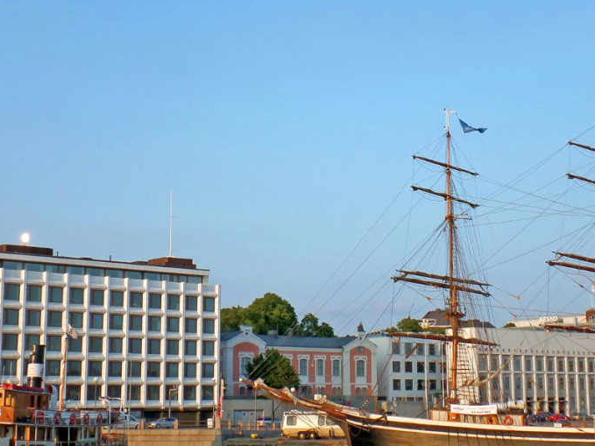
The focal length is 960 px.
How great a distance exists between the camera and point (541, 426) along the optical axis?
251ft

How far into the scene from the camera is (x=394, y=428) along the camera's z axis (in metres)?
76.4

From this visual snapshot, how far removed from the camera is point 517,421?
3057 inches

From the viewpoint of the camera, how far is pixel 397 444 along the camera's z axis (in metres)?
76.4

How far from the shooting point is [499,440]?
7528 centimetres

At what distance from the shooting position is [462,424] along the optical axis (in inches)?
2957

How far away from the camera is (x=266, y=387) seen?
3104 inches

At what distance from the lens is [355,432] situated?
77.9 meters
